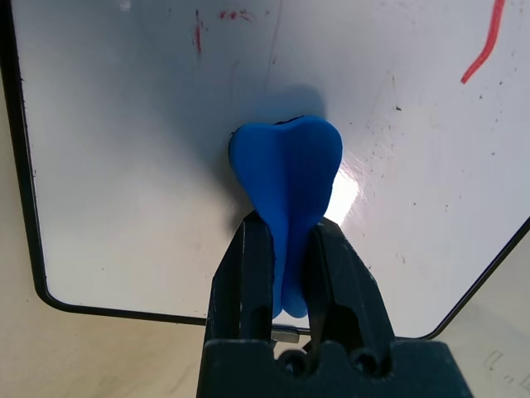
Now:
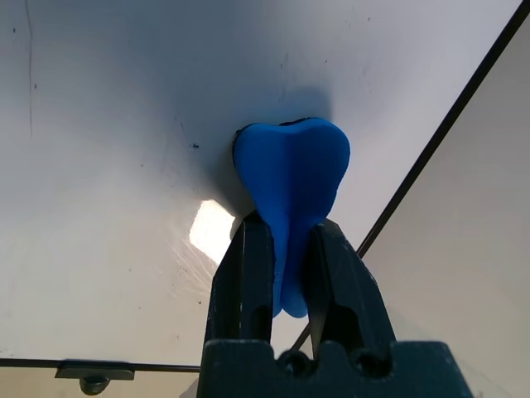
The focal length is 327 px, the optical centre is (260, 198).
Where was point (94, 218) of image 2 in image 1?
[206, 223]
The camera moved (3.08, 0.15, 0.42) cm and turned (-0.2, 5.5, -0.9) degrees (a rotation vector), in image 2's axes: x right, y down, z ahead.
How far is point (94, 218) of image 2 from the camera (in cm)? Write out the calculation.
Same point in image 1: (206, 223)
Lens distortion: small
With the camera's turn undone = (206, 223) rotated by (0.2, -5.5, 0.9) degrees = (173, 221)
Parallax in x = 173 - 94 = 79 px
Pixels from centre = 173 - 260 = -87 px
Depth = (focal length * move right - pixels from centre * move ahead) / parallax = (327 * 3.08 - (-87) * 0.42) / 79 = (1007.16 - (-36.54)) / 79 = 1043.7 / 79 = 13.2 cm
